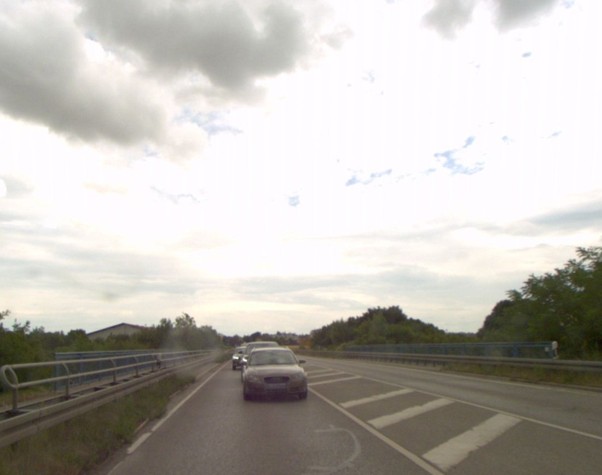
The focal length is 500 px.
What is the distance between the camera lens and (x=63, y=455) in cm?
578

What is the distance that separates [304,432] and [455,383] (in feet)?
36.2

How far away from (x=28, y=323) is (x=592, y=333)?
20.5 metres

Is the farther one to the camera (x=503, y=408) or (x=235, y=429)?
(x=503, y=408)

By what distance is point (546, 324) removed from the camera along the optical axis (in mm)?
20781

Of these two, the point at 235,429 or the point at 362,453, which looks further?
the point at 235,429

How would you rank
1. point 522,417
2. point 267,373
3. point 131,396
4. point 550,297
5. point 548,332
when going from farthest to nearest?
point 550,297 → point 548,332 → point 267,373 → point 131,396 → point 522,417

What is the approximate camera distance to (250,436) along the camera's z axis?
8.43 m

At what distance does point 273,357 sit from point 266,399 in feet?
6.50

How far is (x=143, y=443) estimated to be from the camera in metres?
7.72

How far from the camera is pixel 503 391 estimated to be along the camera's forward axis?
1535 centimetres

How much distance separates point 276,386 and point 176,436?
4.28 meters

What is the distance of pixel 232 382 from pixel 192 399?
6660mm

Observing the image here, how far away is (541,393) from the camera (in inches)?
566

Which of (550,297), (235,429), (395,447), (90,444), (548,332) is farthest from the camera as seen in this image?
(550,297)

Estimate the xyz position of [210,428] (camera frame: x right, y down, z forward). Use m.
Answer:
(-1.80, 3.76, 9.22)

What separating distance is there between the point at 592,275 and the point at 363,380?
28.5 feet

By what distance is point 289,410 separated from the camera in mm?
11696

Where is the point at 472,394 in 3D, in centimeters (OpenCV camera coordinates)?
(484, 454, 1436)

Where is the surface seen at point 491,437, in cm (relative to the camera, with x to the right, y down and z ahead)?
(306, 327, 806)

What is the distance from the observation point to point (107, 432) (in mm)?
7429

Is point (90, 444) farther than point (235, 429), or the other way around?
point (235, 429)

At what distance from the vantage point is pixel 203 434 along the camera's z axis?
27.8ft
